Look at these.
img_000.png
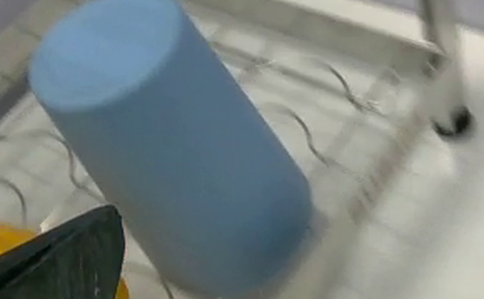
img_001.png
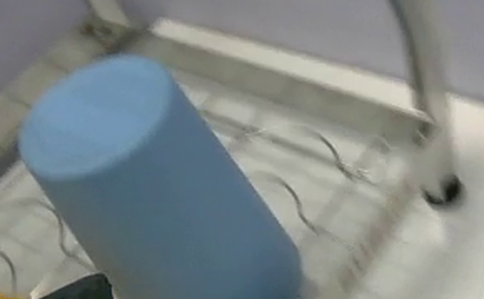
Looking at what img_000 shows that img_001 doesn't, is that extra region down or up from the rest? down
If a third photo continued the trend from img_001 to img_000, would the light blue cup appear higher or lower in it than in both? higher
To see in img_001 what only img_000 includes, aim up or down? down
